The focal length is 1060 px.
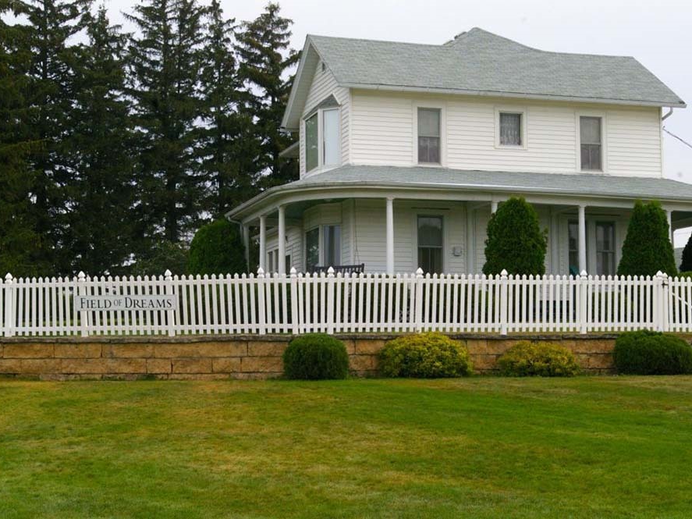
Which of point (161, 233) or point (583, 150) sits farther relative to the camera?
point (161, 233)

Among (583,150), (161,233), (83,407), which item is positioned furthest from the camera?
(161,233)

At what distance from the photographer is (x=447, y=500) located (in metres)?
8.57

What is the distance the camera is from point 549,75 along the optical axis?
2728 centimetres

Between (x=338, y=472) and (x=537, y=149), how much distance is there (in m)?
17.8

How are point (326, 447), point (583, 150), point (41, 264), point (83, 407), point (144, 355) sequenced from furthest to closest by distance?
point (41, 264)
point (583, 150)
point (144, 355)
point (83, 407)
point (326, 447)

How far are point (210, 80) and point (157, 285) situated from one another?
31331mm

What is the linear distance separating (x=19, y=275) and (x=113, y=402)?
22.4 m

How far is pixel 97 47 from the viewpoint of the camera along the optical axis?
44184 millimetres

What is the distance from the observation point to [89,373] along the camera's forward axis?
1636 centimetres

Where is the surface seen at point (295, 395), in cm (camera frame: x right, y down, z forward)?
(-66, 176, 1376)

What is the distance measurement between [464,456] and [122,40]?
1563 inches

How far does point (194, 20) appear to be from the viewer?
47.3m

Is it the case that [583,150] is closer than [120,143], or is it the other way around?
[583,150]

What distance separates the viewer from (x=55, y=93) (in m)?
41.1

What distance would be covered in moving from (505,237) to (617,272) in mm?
2936

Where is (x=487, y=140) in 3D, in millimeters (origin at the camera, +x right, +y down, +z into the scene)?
(3436, -2885, 25751)

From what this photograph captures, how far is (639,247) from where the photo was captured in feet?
73.9

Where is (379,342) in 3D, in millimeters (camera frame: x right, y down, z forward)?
(530, 1306, 16719)

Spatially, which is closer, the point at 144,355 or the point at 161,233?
the point at 144,355

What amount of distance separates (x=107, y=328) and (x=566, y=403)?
7410mm

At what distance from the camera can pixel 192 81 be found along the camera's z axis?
1823 inches

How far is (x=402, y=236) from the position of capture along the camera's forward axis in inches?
972
